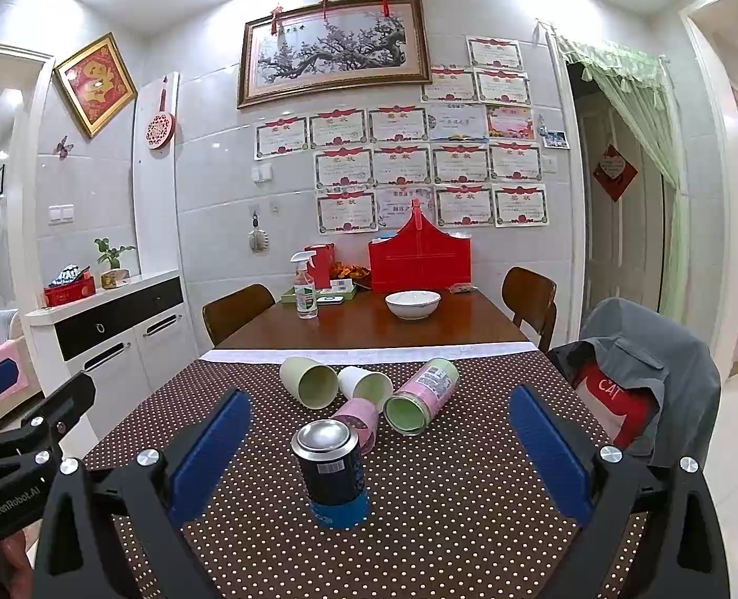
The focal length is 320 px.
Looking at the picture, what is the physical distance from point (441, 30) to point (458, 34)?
0.088m

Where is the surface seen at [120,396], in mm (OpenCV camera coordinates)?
(-1120, 433, 1095)

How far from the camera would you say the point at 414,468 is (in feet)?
1.236

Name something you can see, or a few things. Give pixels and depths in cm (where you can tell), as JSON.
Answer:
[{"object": "grey jacket", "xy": [646, 377], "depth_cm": 49.3}, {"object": "dotted tablecloth", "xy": [457, 540], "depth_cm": 25.5}, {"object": "blue band", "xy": [340, 512]}, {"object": "red box", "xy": [420, 262], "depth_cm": 130.1}, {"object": "white bowl", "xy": [412, 304], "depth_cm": 93.7}, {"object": "spray bottle", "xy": [304, 293], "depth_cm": 105.5}]

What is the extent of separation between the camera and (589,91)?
5.355 ft

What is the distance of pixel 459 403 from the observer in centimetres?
50.8

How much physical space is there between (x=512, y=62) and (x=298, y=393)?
5.667 ft

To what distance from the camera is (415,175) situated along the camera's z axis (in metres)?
1.409

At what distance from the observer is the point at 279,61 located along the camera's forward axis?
1303 millimetres

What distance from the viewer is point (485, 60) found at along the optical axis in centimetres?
121.0

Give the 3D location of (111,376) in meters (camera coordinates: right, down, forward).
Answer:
(-1.127, 0.334, 1.058)

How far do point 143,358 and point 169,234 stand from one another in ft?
2.378

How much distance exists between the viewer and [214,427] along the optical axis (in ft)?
0.287

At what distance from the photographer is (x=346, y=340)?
842 mm

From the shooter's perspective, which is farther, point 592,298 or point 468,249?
point 592,298

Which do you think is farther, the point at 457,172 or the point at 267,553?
the point at 457,172

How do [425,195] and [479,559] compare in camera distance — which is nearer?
[479,559]

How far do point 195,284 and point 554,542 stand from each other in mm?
1896
